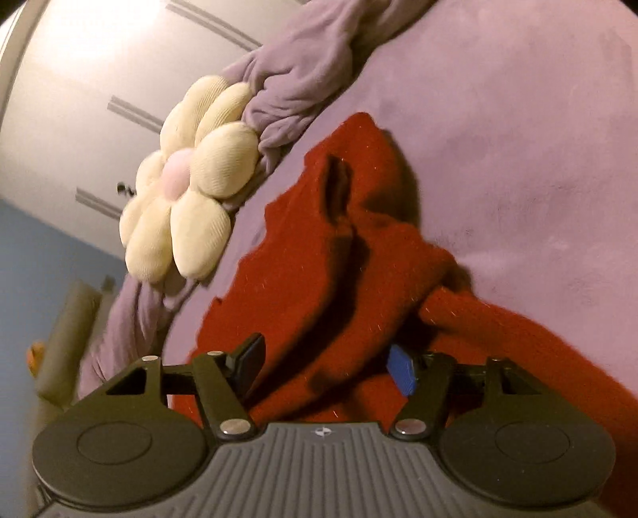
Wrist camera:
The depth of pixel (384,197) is 0.189m.
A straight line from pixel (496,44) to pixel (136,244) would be 0.755m long.
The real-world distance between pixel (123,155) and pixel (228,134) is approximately 1.916m.
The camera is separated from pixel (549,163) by 0.119m.
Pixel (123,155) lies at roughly 1.736m from the camera.
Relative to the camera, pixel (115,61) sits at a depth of 1.268m.
